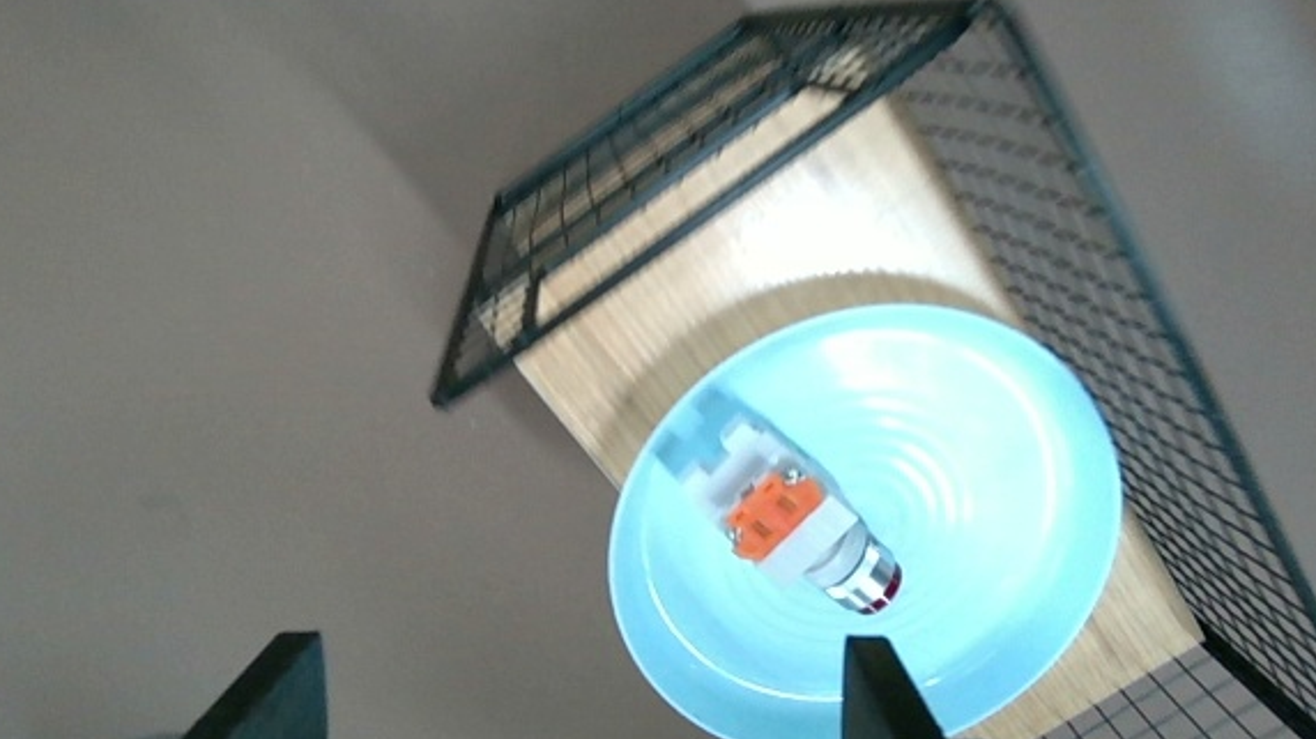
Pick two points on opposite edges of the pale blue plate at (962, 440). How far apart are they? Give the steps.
True span ≈ 18.6 cm
Edges: (614, 587), (1116, 471)
Apparent span = sqrt((1116 - 614)^2 + (587 - 471)^2) = 515 px
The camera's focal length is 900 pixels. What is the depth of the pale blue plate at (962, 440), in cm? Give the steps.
Distance from the camera = focal length * true span / apparent span = 900 * 18.6 / 515 = 32.5 cm
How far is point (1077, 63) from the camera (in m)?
0.443
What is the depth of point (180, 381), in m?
0.458
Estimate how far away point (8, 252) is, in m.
0.430
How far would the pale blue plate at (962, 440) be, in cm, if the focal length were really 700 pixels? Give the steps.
Distance from the camera = focal length * true span / apparent span = 700 * 18.6 / 515 = 25.3 cm
